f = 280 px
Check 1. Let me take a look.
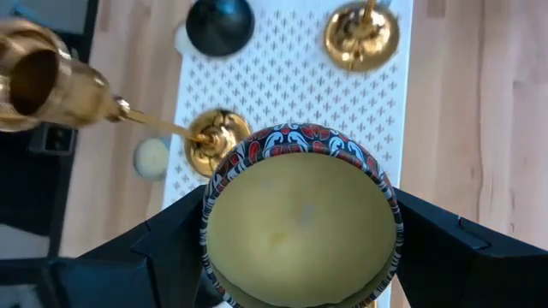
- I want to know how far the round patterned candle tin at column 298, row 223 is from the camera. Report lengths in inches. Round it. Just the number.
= 4
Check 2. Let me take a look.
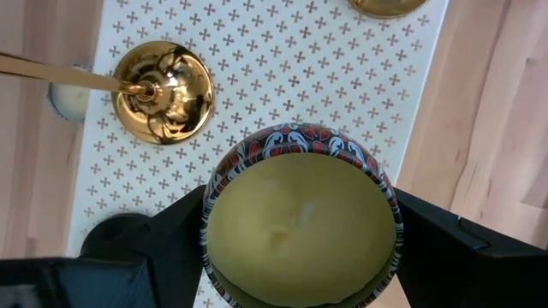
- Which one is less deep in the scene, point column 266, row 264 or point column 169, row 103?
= point column 266, row 264
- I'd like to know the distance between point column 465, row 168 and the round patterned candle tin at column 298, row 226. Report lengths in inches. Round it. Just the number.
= 13
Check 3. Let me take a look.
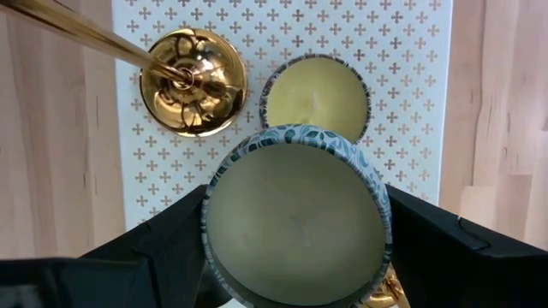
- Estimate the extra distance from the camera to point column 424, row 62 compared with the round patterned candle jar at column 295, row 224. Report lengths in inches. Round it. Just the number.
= 4
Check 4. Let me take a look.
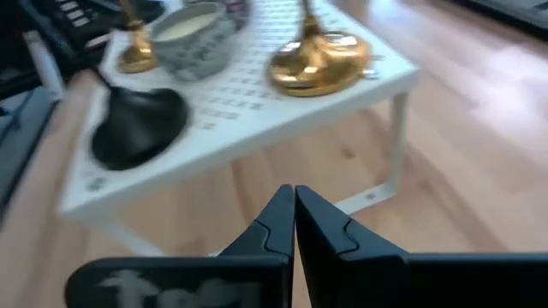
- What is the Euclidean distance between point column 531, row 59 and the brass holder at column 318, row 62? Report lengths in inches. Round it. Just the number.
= 13
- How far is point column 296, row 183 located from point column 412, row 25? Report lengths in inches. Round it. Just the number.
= 13
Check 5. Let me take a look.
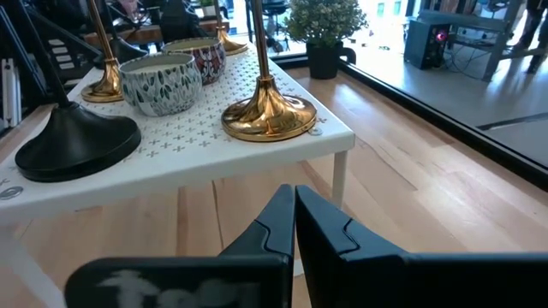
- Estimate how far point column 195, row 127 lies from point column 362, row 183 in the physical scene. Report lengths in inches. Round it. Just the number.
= 9
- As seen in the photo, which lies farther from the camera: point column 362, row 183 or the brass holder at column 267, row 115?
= point column 362, row 183
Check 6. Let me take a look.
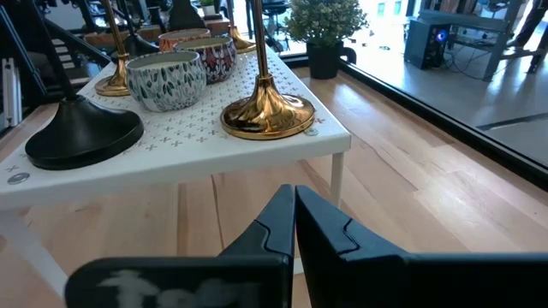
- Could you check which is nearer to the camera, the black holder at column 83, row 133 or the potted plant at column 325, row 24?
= black holder
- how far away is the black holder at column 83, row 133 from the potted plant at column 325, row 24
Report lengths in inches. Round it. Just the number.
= 20
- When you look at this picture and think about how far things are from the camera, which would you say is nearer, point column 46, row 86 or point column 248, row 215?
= point column 248, row 215
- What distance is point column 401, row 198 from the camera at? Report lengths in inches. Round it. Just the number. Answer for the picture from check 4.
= 10
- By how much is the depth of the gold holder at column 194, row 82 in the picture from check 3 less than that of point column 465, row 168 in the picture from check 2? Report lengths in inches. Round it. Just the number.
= 6
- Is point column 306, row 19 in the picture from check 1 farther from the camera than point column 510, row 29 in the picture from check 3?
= No.
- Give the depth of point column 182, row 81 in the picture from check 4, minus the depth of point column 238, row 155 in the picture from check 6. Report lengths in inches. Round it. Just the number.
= 2
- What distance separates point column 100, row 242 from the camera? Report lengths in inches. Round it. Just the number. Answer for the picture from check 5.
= 11
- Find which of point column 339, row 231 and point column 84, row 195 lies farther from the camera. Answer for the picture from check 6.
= point column 84, row 195
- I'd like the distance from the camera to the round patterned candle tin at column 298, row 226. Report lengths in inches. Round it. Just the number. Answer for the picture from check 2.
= 3
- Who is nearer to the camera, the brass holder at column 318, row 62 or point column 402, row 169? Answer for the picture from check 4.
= brass holder at column 318, row 62
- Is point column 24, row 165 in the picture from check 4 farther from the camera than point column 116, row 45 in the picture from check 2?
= Yes.
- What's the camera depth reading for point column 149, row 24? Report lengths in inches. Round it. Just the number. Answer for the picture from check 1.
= 17
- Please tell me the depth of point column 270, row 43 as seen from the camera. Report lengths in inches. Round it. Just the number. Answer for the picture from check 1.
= 10
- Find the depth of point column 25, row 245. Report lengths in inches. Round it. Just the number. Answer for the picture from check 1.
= 17
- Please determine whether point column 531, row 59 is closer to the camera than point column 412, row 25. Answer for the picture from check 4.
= Yes.
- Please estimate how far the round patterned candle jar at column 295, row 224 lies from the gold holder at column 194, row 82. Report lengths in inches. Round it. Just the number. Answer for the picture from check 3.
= 4
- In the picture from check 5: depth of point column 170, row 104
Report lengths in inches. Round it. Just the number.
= 8
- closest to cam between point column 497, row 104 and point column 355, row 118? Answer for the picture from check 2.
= point column 355, row 118
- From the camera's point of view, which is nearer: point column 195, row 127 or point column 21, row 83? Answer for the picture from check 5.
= point column 195, row 127
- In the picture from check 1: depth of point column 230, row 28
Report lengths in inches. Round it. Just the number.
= 10
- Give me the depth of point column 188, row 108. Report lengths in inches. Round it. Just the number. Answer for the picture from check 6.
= 9
